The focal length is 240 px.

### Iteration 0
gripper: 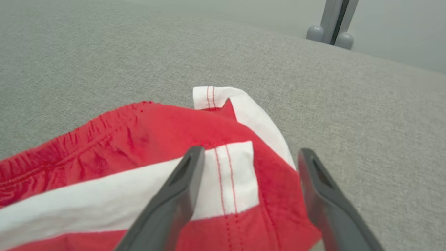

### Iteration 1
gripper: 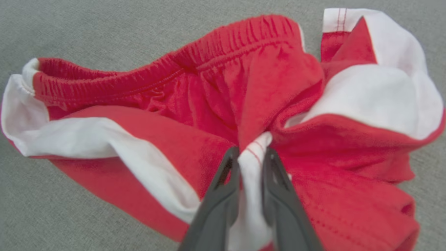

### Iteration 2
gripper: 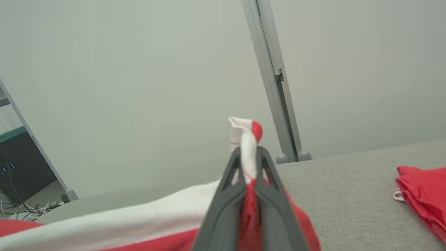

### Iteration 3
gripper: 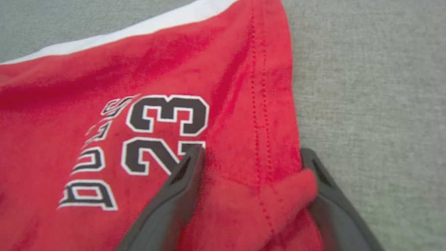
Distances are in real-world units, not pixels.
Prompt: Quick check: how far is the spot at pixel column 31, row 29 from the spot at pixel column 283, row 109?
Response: 20.6 centimetres.

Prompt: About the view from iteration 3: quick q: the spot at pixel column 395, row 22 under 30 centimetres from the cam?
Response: Yes.

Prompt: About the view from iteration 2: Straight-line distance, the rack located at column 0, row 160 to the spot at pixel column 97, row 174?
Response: 115.4 centimetres.

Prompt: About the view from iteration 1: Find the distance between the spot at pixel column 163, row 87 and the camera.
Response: 15.7 centimetres.

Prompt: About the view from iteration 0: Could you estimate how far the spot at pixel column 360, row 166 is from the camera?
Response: 17.1 centimetres.

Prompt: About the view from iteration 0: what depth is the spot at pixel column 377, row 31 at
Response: 49.5 centimetres.

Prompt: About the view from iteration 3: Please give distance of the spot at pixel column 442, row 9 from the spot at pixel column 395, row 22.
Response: 2.8 centimetres.

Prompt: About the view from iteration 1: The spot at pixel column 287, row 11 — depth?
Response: 24.0 centimetres.

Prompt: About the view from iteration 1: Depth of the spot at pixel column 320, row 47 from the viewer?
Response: 20.6 centimetres.

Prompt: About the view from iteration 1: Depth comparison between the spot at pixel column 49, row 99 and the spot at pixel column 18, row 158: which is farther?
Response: The spot at pixel column 18, row 158.

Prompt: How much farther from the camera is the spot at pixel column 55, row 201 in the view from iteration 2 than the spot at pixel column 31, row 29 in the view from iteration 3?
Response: 137.4 centimetres.

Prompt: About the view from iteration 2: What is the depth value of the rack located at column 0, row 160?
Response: 169.3 centimetres.

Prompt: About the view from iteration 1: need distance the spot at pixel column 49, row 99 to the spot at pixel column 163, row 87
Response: 7.2 centimetres.

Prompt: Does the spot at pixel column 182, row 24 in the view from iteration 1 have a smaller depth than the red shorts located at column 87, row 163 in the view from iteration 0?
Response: No.

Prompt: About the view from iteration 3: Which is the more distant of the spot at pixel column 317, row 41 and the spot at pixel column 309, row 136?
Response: The spot at pixel column 317, row 41.

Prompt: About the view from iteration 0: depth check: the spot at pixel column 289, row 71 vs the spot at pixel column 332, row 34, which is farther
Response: The spot at pixel column 332, row 34.

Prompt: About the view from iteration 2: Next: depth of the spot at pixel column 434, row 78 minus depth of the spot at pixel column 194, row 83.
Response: -22.0 centimetres.

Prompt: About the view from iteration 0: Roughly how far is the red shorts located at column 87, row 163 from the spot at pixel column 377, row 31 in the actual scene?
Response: 59.0 centimetres.

